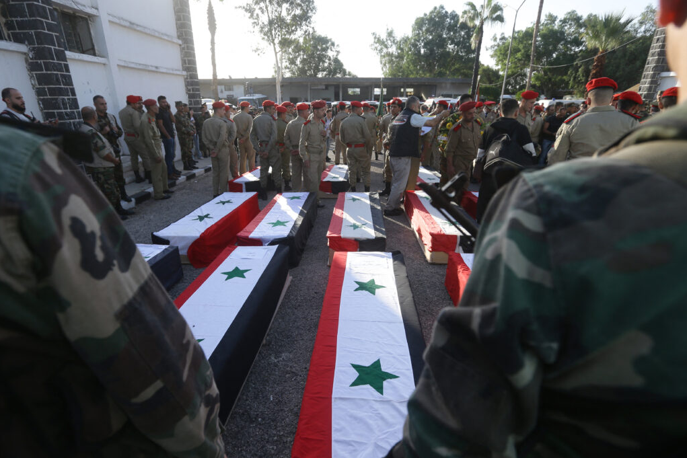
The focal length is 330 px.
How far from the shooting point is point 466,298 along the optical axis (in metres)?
0.58

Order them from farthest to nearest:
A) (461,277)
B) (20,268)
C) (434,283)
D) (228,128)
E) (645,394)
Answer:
(228,128), (434,283), (461,277), (20,268), (645,394)

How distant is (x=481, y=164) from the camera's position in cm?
407

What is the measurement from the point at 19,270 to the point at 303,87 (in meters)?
37.4

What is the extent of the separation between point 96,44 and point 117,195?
4780 mm

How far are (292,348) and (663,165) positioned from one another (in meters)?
2.80

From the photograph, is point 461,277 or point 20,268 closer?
point 20,268

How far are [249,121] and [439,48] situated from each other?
47.7 metres

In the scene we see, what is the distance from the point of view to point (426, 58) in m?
47.4

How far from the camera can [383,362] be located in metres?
2.18

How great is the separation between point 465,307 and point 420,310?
2924 millimetres

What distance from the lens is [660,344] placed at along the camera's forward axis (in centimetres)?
43

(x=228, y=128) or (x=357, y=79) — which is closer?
(x=228, y=128)

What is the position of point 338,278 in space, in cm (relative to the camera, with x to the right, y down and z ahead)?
(-4, 48, 320)

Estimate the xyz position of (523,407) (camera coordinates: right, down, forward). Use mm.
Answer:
(289, 286, 533)

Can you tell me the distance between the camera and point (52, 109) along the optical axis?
5989 millimetres

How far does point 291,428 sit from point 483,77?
44.4 meters

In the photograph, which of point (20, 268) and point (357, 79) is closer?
point (20, 268)

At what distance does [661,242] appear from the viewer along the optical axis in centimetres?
42

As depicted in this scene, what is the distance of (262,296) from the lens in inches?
112

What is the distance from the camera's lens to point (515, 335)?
18.9 inches

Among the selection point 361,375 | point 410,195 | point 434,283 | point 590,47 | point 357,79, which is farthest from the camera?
point 357,79

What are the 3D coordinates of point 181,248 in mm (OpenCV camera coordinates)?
(-2025, 242, 4168)
